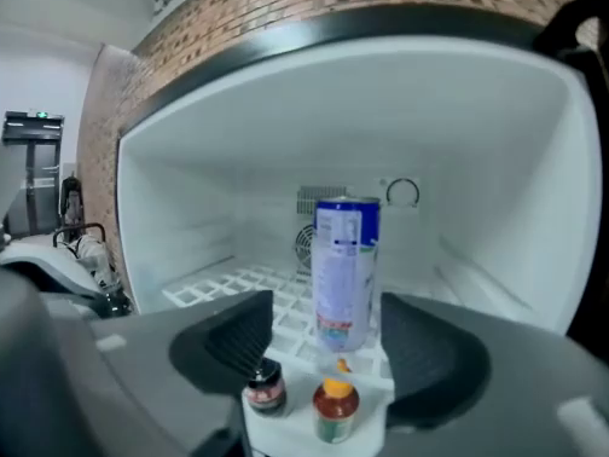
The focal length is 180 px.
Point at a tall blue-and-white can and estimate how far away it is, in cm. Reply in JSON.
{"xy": [344, 273], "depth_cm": 12.1}
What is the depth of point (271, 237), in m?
0.317
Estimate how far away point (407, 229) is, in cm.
24.3
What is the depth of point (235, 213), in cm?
32.6
